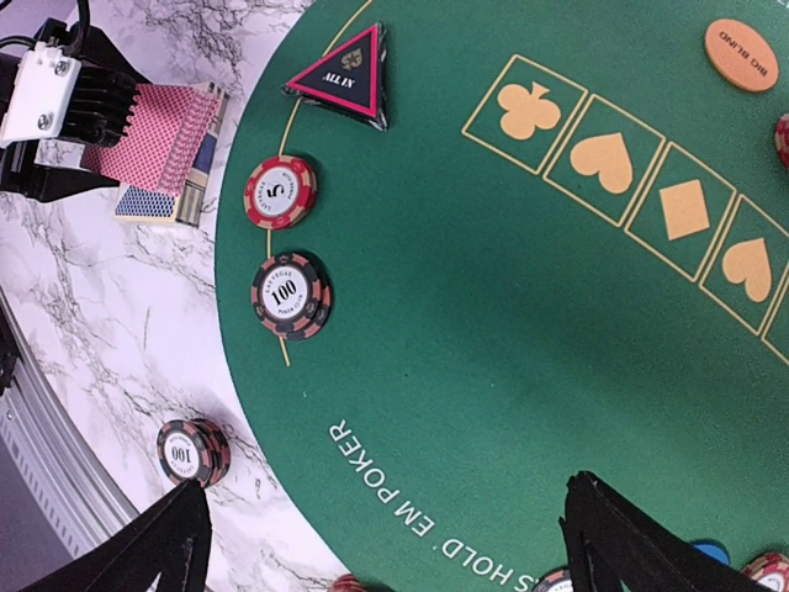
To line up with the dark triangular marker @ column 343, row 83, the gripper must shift left.
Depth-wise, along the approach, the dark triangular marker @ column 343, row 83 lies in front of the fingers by 17 centimetres.
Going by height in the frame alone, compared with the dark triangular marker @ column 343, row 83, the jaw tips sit lower.
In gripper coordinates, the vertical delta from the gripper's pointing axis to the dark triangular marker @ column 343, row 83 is 10 centimetres up.
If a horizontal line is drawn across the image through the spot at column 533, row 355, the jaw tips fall below it.
